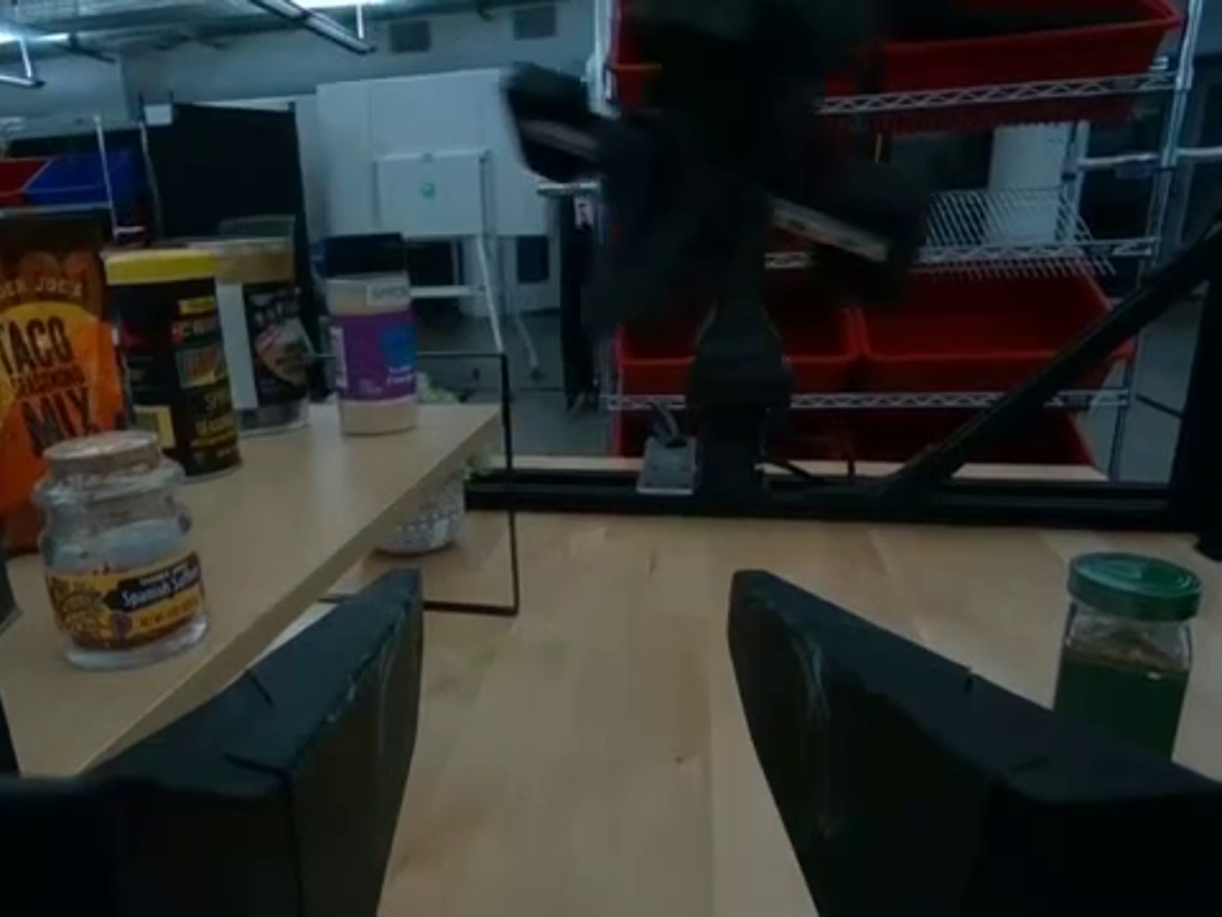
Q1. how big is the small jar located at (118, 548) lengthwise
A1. 6.1 cm

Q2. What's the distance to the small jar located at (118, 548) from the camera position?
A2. 21.4 cm

